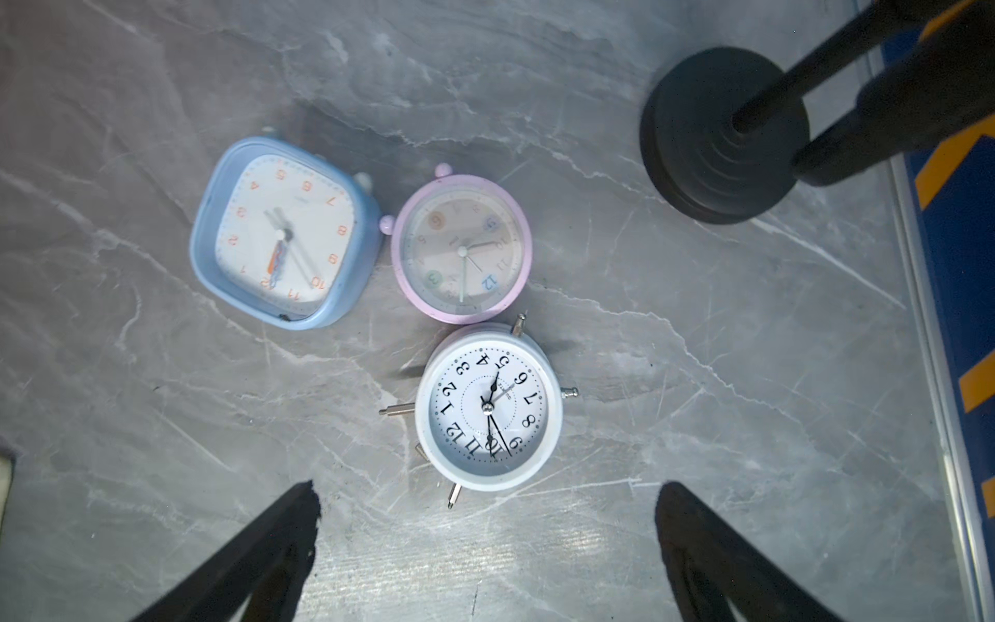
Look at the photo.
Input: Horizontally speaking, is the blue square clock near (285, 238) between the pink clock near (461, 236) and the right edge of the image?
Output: No.
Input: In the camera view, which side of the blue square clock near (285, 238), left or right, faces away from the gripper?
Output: Left.
